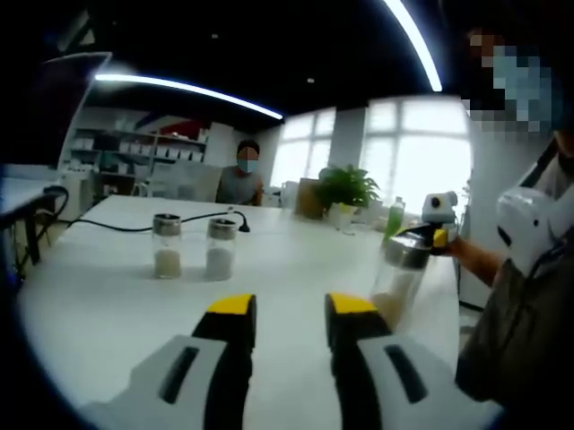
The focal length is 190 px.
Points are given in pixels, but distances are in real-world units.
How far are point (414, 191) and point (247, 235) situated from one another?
2391mm

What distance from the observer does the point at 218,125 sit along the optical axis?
464.5cm

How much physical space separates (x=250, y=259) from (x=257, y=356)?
0.26m

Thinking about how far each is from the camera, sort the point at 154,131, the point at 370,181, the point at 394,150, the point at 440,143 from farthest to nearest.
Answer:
1. the point at 154,131
2. the point at 394,150
3. the point at 440,143
4. the point at 370,181

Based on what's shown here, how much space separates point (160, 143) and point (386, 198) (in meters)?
5.08

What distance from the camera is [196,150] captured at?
14.375ft

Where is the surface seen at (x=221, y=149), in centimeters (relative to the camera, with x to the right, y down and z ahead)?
(-196.5, -177.2, 481.5)

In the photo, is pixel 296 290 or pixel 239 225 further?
pixel 239 225

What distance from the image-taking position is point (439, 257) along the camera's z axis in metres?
0.66

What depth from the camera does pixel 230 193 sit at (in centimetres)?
136.8

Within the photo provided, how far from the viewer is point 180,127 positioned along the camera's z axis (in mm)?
3998

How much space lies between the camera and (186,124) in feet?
13.37

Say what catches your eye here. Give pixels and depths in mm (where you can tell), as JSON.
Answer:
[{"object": "metal lid", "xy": [407, 252], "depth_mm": 168}, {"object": "black cable", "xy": [126, 229]}]

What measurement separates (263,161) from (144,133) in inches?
133.75

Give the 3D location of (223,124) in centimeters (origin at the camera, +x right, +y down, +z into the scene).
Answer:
(-194.2, -254.7, 475.5)

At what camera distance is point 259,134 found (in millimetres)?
5139

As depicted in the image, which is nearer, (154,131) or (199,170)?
(199,170)

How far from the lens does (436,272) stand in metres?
0.45
